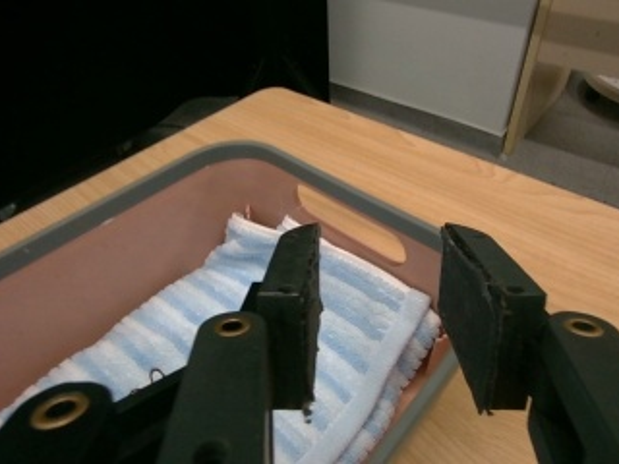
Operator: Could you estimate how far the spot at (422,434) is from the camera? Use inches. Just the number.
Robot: 8.4
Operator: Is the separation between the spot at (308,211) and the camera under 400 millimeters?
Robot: Yes
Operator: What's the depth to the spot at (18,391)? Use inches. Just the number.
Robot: 9.5
